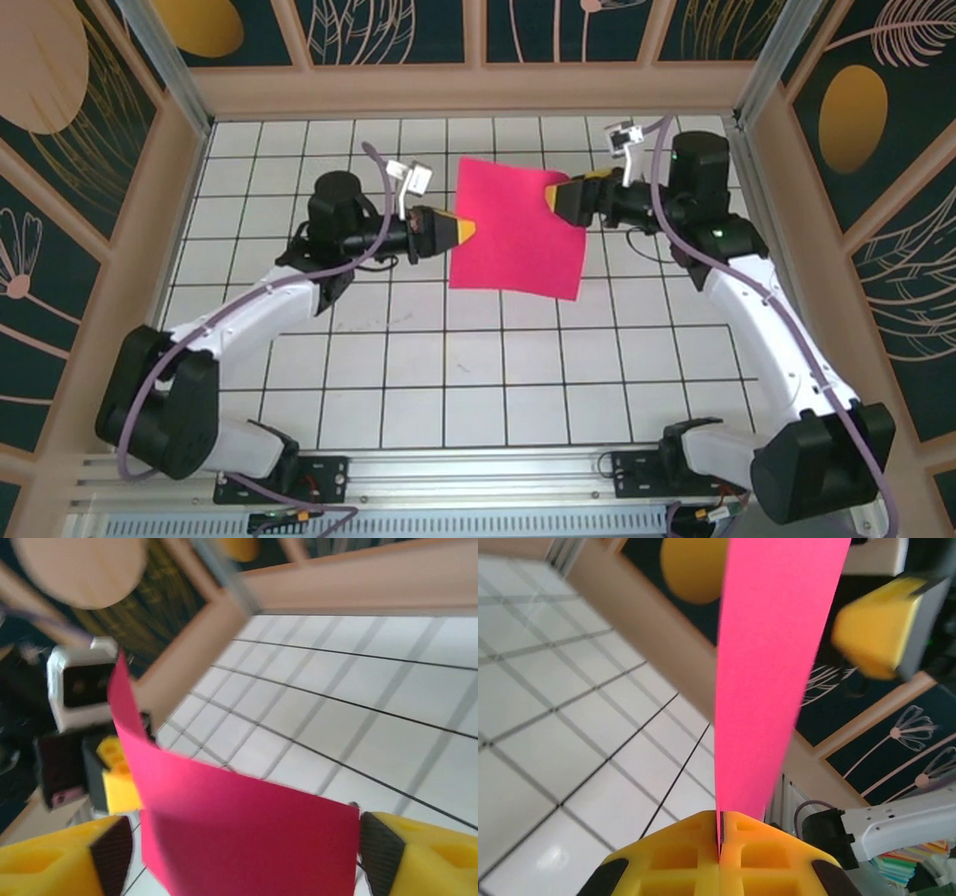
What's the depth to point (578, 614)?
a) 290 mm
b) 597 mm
b
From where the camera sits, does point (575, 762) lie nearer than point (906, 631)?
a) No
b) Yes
a
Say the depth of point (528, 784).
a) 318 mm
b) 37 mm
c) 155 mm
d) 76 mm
a
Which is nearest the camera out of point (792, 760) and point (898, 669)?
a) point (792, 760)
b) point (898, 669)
b
